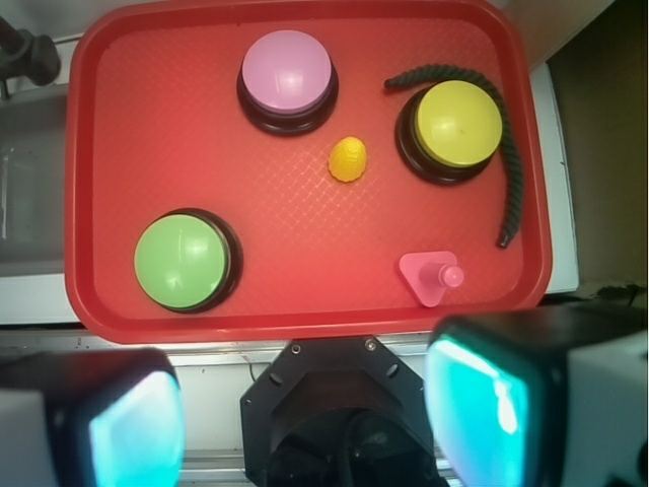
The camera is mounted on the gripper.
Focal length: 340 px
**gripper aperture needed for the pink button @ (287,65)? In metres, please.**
0.070 metres

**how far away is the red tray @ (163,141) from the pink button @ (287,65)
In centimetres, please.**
12.5 centimetres

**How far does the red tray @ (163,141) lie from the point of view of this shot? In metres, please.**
0.289 metres

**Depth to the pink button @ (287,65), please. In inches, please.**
10.1 inches

